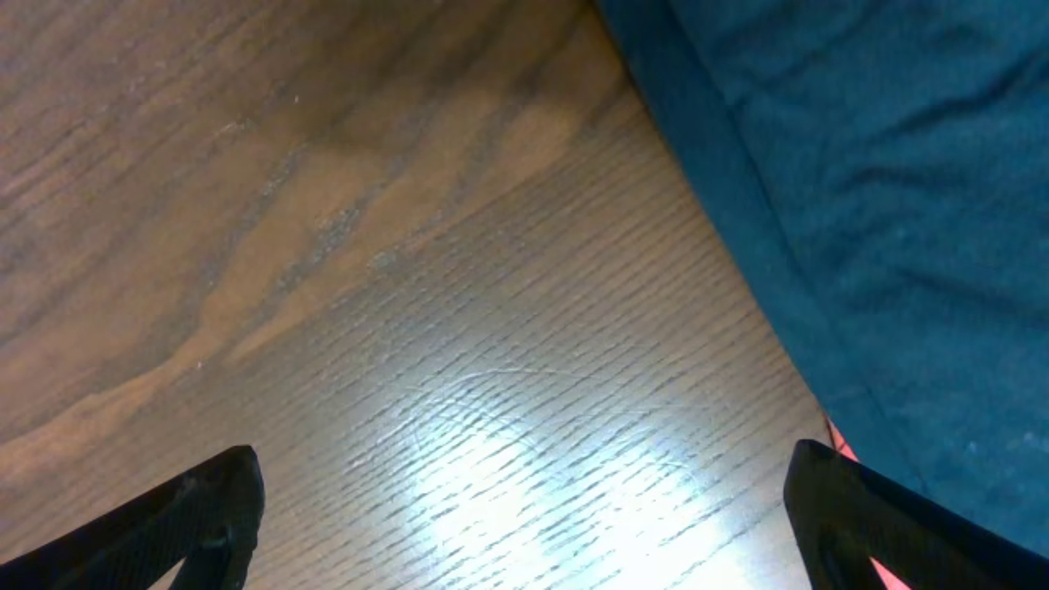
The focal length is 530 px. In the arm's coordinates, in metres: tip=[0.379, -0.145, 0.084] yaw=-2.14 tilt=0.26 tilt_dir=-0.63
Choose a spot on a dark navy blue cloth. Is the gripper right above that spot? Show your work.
Dark navy blue cloth: pixel (849, 112)
Going straight down, the gripper lands at: (516, 348)
Offset right in the image ~ 0.101 m
Offset up in the image ~ 0.079 m
Image right, in the arm's axes = (cos(yaw), sin(yaw)) = (cos(-2.14), sin(-2.14)) = (-0.539, -0.842)
Image up, in the arm's axes = (-sin(yaw), cos(yaw)) = (0.842, -0.539)
Move = offset right * image right + offset up * image up = 0.101 * (-0.539, -0.842) + 0.079 * (0.842, -0.539) = (0.012, -0.128) m
New position = tip + move = (0.379, -0.145) + (0.012, -0.128) = (0.391, -0.273) m
Distance to move = sqrt(0.012**2 + (-0.128)**2) = 0.129 m
Lined up (within 0.02 m)? 0.129 >= 0.02, so no
